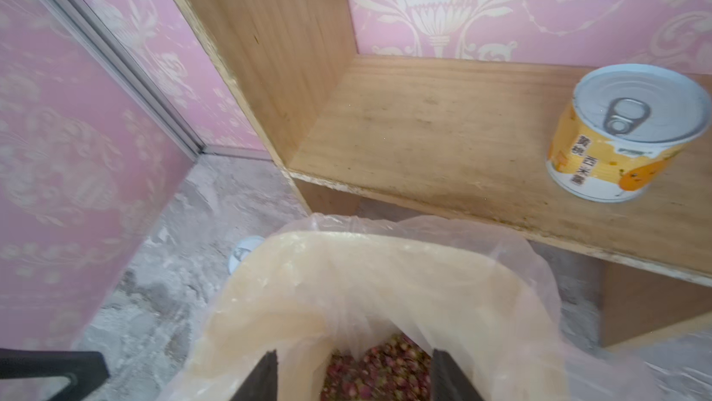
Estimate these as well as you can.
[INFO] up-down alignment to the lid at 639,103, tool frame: 5.8 cm up
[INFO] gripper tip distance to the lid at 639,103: 24.7 cm
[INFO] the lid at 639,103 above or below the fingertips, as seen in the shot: above
